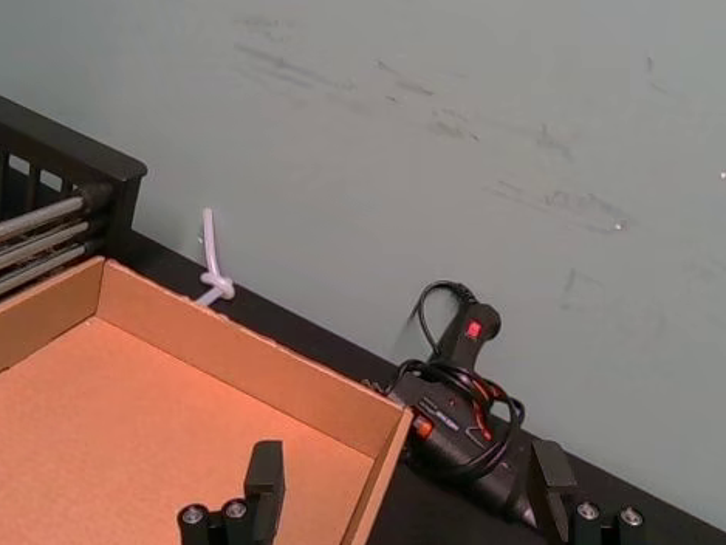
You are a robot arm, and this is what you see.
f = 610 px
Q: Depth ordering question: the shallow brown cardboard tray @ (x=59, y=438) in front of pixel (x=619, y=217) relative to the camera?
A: yes
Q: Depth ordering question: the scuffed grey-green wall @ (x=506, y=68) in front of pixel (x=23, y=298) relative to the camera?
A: no
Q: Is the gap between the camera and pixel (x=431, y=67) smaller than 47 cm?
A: yes
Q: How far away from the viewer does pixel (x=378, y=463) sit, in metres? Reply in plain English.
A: The depth of pixel (x=378, y=463) is 0.315 m.
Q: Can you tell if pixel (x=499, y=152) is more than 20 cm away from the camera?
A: yes
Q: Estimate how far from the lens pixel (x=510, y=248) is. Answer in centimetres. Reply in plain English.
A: Pixel (x=510, y=248) sits 38.8 cm from the camera.
